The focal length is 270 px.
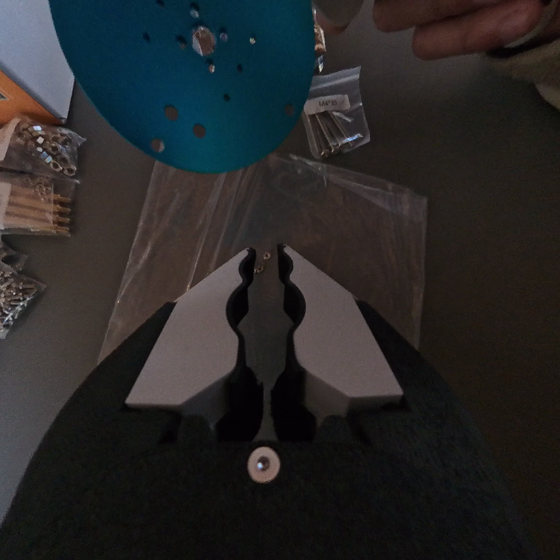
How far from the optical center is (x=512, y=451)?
148mm

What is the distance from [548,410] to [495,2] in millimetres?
191

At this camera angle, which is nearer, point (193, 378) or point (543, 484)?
point (193, 378)

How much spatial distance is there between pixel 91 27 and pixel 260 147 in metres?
0.06

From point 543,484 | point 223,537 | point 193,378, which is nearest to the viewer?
point 223,537

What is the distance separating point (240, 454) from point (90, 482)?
2.8 cm

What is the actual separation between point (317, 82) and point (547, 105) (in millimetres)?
146

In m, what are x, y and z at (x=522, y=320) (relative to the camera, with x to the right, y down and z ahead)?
(0.134, 0.022, 0.158)

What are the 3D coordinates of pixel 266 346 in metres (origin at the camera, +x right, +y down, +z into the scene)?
(-0.008, 0.038, 0.157)

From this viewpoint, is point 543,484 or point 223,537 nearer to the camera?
point 223,537

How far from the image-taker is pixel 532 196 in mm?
168

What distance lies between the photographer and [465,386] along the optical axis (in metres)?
0.15

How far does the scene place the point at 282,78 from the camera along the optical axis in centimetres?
9.8

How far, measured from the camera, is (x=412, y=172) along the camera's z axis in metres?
0.17

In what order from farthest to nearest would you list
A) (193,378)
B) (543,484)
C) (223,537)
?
(543,484)
(193,378)
(223,537)

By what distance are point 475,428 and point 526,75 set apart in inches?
7.32

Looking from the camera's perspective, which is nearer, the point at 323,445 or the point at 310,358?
the point at 323,445

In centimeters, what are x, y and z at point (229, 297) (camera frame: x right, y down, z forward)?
(-1.8, 0.6, 9.6)

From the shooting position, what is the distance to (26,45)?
14.6 centimetres

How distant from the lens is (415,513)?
0.05 metres

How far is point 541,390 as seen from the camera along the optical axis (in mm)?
152

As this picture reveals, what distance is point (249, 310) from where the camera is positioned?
159 mm
